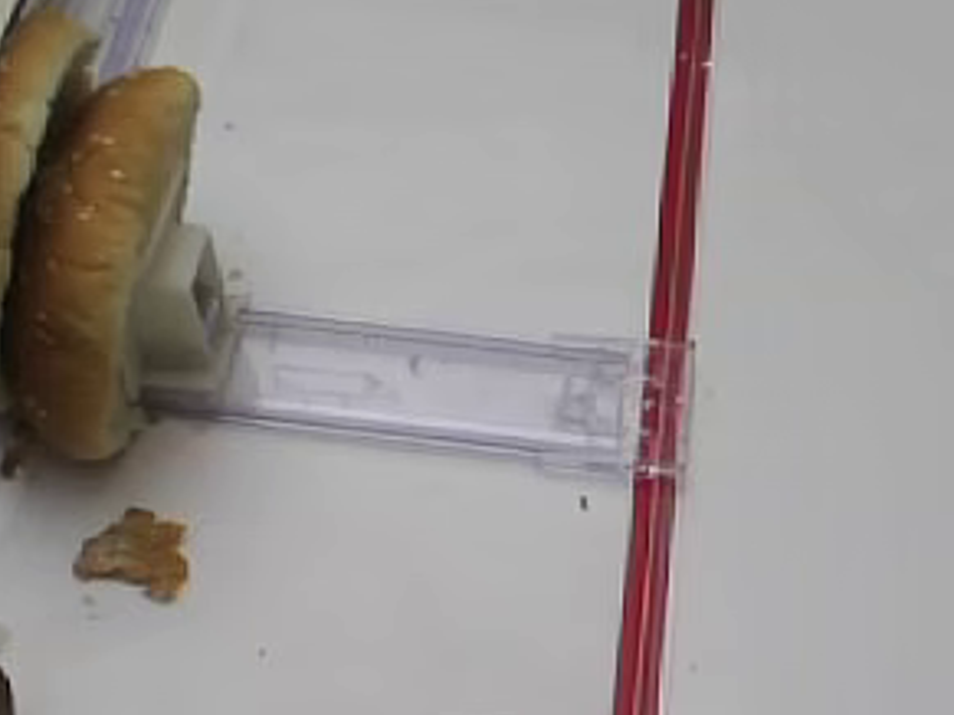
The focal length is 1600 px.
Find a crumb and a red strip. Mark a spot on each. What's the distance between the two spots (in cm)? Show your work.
Crumb: pixel (132, 552), depth ≈ 30.1 cm
Red strip: pixel (667, 296), depth ≈ 34.0 cm
Difference in the image plane ≈ 11.6 cm
Depth difference = 34.0 - 30.1 = 3.9 cm
Distance = √(difference in the image plane² + depth difference²) = √(11.6² + 3.9²) = 12.2 cm
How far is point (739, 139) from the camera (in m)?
0.367
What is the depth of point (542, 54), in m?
0.380
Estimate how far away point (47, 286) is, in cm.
27.3
